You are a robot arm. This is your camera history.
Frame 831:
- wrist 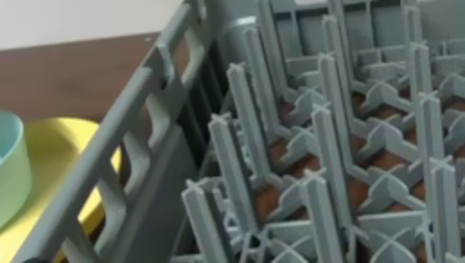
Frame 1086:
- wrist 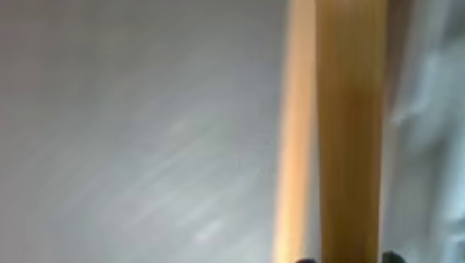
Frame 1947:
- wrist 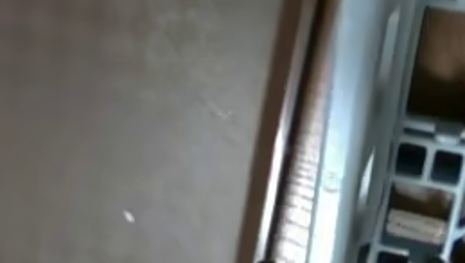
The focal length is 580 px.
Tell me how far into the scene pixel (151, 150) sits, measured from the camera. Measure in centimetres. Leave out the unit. 26.2
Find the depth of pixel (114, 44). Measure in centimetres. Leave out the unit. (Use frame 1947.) 24.9
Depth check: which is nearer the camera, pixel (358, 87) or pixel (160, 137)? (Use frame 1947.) pixel (358, 87)
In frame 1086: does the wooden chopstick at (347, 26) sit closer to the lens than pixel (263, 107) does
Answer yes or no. Yes.
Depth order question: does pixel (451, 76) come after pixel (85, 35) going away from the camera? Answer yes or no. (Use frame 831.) No.
